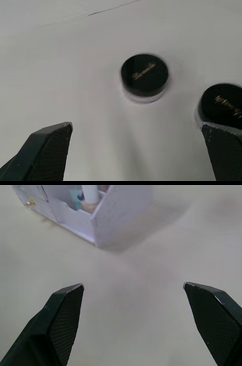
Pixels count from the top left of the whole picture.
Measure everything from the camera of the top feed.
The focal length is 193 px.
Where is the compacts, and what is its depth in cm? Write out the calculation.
Position in the image: (143, 75)
Opposite edges: (121, 78), (168, 78)
Apparent span = 168 − 121 = 47 px
Actual span ≈ 4.9 cm
Distance from the camera = focal length × actual span / apparent span = 193 × 4.9 / 47 = 20.1 cm
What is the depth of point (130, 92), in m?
0.204
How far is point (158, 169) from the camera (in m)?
0.180
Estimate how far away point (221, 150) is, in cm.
8.2
